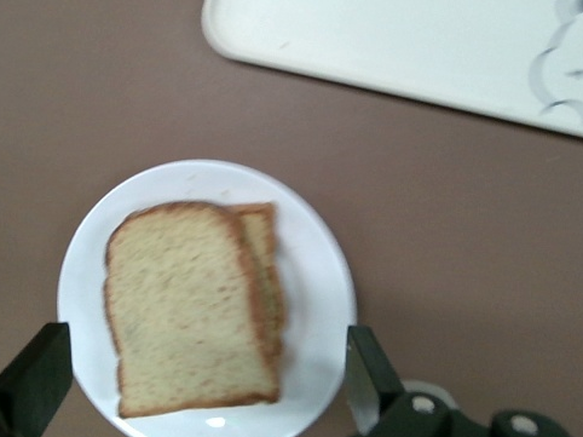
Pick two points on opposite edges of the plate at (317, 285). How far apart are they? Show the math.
Actual size ≈ 21.8 cm
Edge pixels: (58, 307), (355, 307)
Size in the image = 355 - 58 = 297 px
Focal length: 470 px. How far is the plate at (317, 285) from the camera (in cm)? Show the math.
Distance = focal length × actual size / size in the image = 470 × 21.8 / 297 = 34.5 cm
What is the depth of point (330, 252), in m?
0.327
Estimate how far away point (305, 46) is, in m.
0.359
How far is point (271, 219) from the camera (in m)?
0.330
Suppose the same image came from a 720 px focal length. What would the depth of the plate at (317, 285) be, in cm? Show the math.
Distance = focal length × actual size / size in the image = 720 × 21.8 / 297 = 52.8 cm
